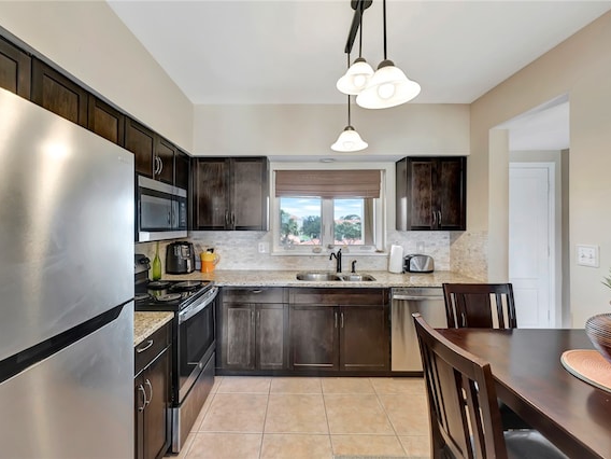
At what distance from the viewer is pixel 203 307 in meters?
2.32

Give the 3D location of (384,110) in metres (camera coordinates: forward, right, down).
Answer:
(3.07, 0.81, -1.23)

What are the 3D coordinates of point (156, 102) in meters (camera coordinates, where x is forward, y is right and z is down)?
(2.17, -1.14, -0.96)

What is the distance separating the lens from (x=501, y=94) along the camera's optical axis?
263 centimetres

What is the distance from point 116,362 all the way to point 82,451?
266 mm

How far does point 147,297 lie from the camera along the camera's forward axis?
1.99 meters

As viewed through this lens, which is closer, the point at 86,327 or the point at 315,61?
the point at 86,327

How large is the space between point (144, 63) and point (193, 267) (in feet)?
6.45

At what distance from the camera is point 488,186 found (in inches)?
110

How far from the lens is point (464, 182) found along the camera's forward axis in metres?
3.14

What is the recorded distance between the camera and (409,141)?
309 centimetres

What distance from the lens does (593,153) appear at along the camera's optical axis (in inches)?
71.8

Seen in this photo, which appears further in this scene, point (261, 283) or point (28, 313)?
point (261, 283)

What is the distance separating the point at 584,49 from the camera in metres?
1.90

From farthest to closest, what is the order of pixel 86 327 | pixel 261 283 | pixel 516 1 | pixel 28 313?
pixel 261 283 > pixel 516 1 > pixel 86 327 > pixel 28 313

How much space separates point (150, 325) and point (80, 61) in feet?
4.43

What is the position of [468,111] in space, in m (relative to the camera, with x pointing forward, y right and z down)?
(3.09, 1.66, -1.21)

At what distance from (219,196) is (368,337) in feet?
6.65

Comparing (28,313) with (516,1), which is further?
(516,1)

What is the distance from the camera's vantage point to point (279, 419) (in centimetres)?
217

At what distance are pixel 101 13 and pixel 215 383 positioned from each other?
2793 millimetres

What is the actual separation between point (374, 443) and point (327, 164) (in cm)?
260

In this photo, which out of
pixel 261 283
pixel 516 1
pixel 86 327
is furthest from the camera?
pixel 261 283
